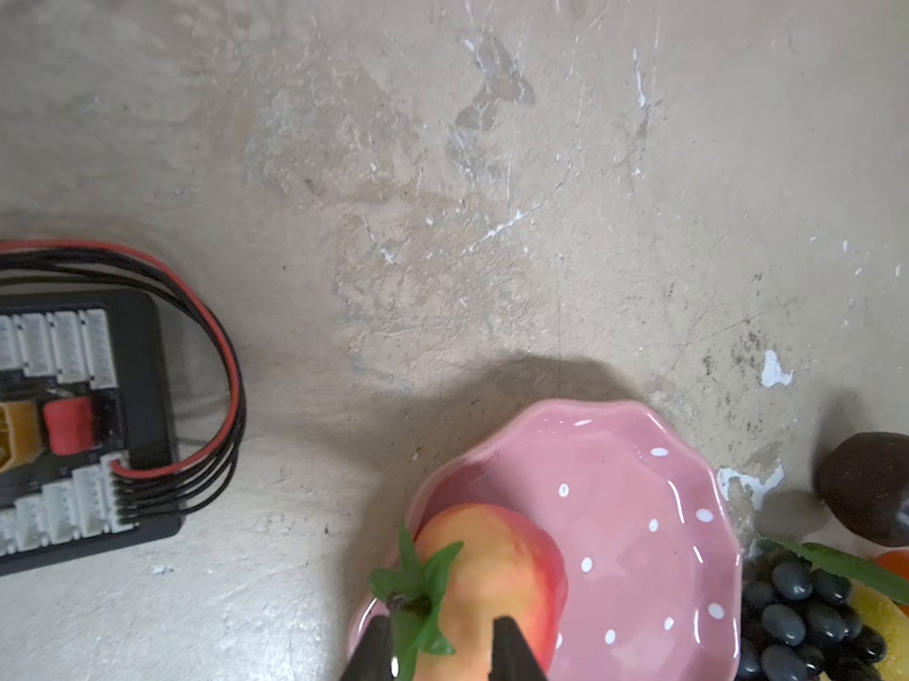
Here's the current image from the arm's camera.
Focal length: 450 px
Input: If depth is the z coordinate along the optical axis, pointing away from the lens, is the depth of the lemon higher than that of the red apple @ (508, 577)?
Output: yes
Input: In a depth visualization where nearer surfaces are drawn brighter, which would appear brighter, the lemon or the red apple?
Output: the red apple
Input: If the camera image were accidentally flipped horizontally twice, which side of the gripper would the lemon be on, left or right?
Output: right
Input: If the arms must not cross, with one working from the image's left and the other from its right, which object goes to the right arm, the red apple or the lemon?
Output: the lemon
